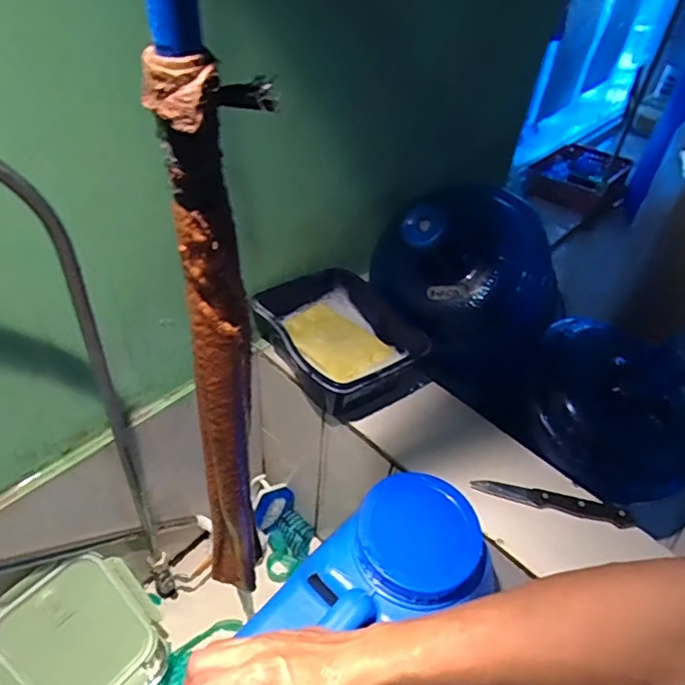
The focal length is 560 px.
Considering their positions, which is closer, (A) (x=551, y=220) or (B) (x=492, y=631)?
(B) (x=492, y=631)

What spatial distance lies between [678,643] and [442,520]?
0.229 m

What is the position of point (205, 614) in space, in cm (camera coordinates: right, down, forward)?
(-21.5, 42.7, 87.5)

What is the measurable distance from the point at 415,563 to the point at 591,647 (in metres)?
0.186

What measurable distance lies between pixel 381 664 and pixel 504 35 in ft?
1.958

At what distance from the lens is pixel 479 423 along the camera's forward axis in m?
0.715

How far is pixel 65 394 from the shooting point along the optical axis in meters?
0.592

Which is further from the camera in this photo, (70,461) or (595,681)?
(70,461)

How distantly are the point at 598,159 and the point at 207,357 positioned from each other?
5.194ft

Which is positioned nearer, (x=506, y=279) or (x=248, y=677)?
(x=248, y=677)

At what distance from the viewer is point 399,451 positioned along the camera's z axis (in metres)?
0.686

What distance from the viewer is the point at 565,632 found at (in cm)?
35.9

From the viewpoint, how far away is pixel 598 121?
74.24 inches

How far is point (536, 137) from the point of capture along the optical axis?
5.336 feet

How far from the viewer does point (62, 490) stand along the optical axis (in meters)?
0.652

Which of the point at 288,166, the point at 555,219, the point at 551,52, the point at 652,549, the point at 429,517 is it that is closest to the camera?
the point at 429,517

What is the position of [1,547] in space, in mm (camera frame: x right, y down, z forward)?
(-384, 230, 627)

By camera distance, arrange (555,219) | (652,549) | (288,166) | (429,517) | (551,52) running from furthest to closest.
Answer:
(555,219) → (551,52) → (288,166) → (652,549) → (429,517)

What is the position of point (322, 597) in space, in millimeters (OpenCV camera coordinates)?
(-19, 246, 537)

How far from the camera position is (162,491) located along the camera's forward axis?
0.922 metres

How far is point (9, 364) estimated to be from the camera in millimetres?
531

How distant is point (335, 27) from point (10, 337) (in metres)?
0.486

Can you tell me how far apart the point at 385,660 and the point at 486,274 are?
513 mm
